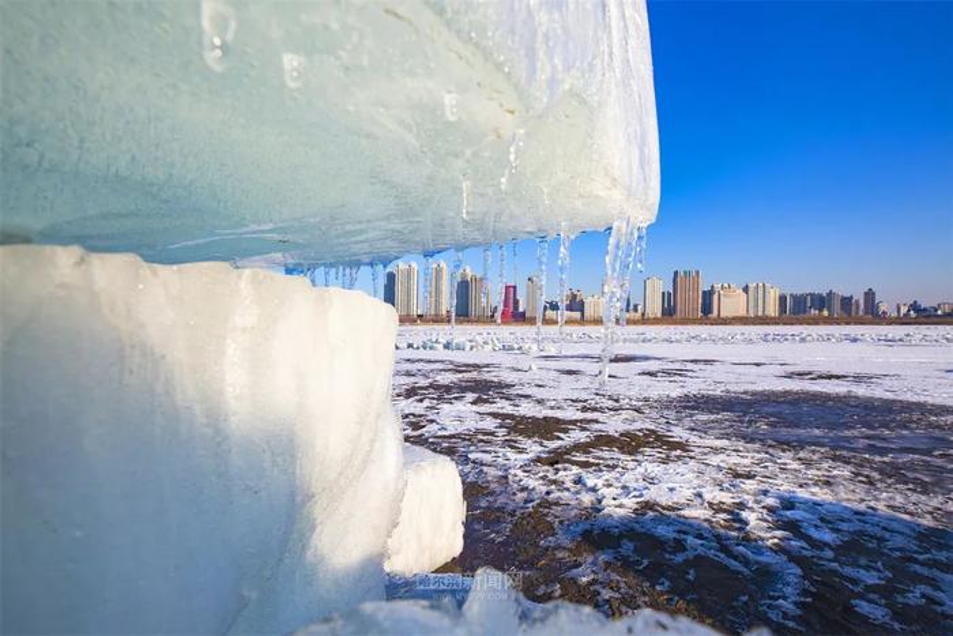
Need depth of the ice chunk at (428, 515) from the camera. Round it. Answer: ~1.3 m
